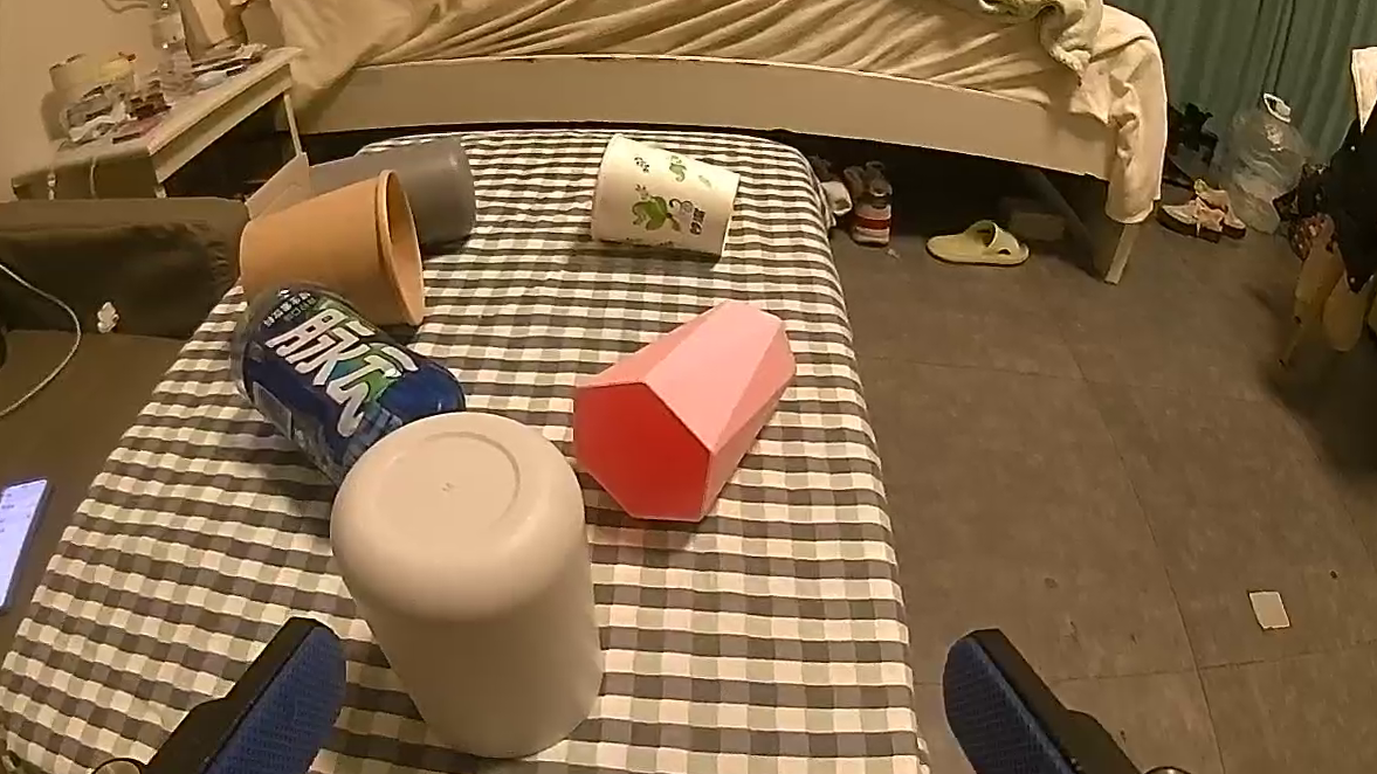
Q1. Dragging a cursor across the photo from the left edge to the right edge, which would it pass first, the pink faceted cup at pixel (690, 407) or the plain white cup at pixel (474, 582)?
A1. the plain white cup

Q2. Sweeping across the picture rightward, which of the brown cup at pixel (339, 249) or the pink faceted cup at pixel (690, 407) gets touched first?
A2. the brown cup

Q3. A curtain is lowered over the photo from its top edge. Which of the brown cup at pixel (339, 249) or the plain white cup at pixel (474, 582) gets covered first?
A3. the brown cup

Q4. For a loop over y counting down from height-1 in top-left-origin pixel coordinates, which is reached first, the white printed cup at pixel (667, 197) or the plain white cup at pixel (474, 582)?
A4. the plain white cup

Q5. The brown cup at pixel (339, 249) would fall on which page of a book spread, right or left, if the image is printed mirrored?
A5. right

Q6. To get the pink faceted cup at pixel (690, 407) sharp after focusing on the grey cup at pixel (433, 191), would the focus have to move closer in?
A6. yes

